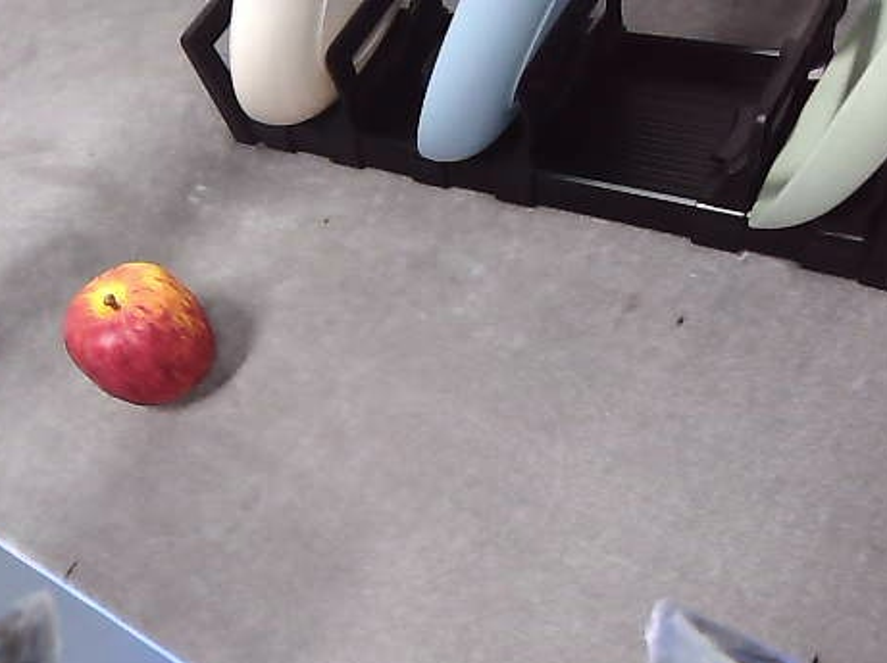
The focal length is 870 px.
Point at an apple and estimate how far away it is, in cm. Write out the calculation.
Position in the image: (137, 331)
Edges: (88, 282), (194, 388)
Size in pixels = √((194 − 88)² + (388 − 282)²) = 150 px
Actual size ≈ 7.7 cm
Depth = focal length × actual size / size in pixels = 870 × 7.7 / 150 = 44.7 cm
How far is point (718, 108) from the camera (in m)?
0.453
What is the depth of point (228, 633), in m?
0.410
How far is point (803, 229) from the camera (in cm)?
38.6
